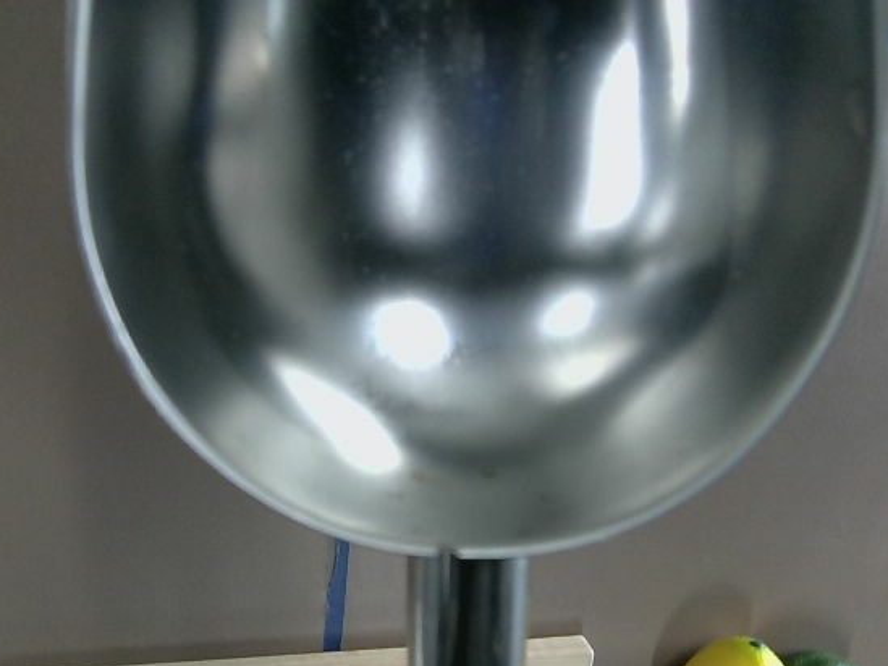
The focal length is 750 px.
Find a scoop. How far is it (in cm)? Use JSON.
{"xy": [473, 275], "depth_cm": 15.5}
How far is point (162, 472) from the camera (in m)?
0.360
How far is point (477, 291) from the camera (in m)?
0.155
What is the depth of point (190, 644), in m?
0.394
